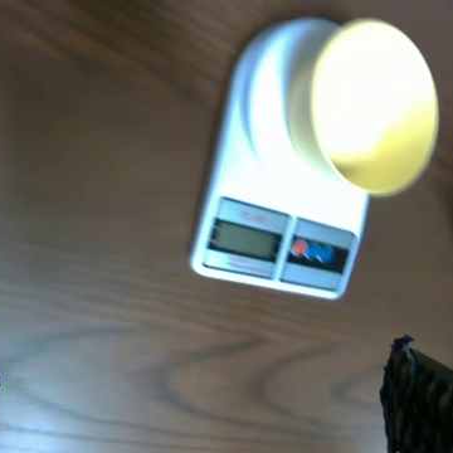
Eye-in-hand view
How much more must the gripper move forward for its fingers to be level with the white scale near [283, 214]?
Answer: I'd say 23.3 cm.
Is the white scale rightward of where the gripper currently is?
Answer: Yep
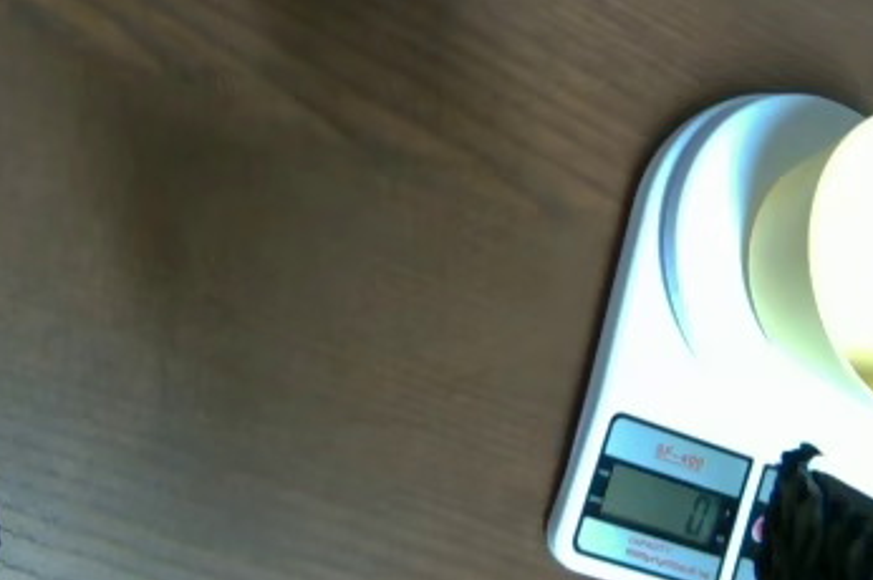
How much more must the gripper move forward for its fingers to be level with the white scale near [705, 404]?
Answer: I'd say 19.2 cm.
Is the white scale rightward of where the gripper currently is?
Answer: Yep
